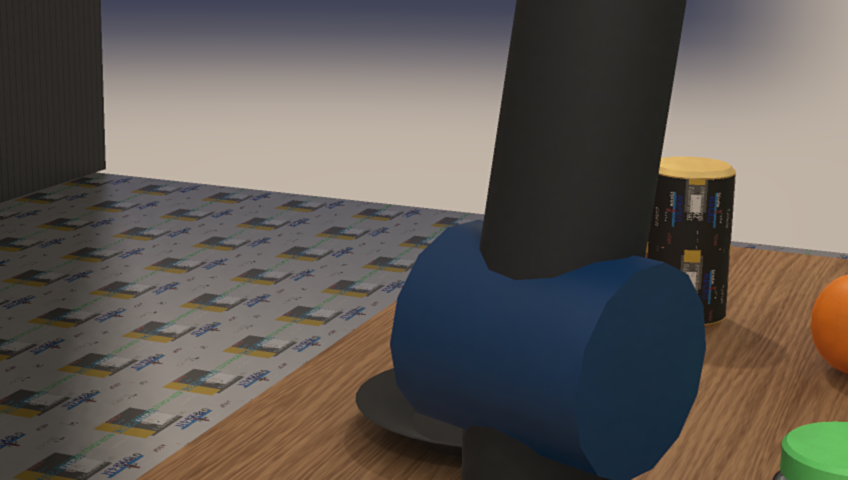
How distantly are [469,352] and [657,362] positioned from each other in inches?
2.97

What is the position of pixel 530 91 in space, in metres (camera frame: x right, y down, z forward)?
(0.042, -0.059, 0.612)

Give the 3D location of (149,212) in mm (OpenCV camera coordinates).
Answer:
(-971, -97, 5494)

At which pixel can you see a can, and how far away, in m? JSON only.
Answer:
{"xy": [695, 226], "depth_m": 1.154}

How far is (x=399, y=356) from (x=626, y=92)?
14.4cm

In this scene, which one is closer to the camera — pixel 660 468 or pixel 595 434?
pixel 595 434

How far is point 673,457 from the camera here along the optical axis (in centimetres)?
93.0

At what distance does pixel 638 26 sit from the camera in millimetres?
600

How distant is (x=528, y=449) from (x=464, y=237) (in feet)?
0.305

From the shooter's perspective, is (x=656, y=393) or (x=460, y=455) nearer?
(x=656, y=393)

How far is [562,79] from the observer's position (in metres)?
0.604

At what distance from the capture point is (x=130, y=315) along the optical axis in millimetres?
4308

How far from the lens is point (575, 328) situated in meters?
0.589

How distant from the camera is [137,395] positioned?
12.114 ft

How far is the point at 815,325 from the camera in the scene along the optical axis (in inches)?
42.17

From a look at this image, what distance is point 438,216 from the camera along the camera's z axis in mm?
5524

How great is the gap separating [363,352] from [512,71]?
0.513 meters

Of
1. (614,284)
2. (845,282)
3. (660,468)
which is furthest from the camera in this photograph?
(845,282)
